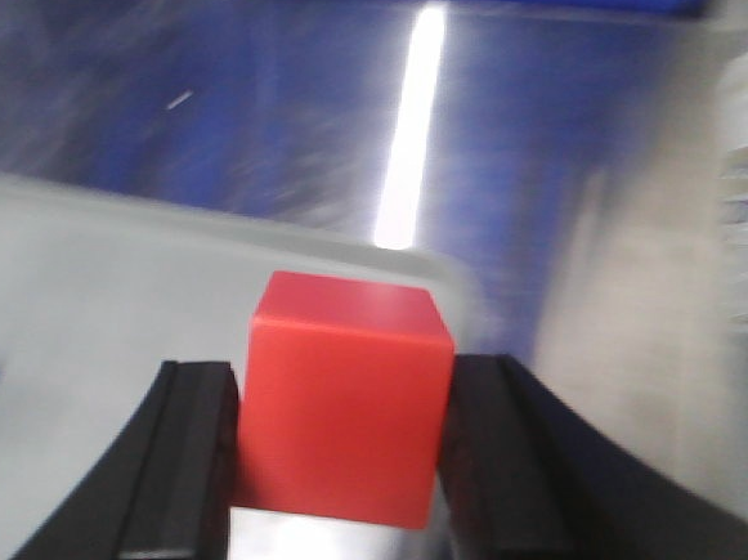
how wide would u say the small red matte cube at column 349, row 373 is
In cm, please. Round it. 3 cm
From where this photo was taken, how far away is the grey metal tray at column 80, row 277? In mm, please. 361 mm
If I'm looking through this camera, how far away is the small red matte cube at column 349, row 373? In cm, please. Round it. 10 cm
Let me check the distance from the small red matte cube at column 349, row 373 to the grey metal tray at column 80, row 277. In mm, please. 301 mm
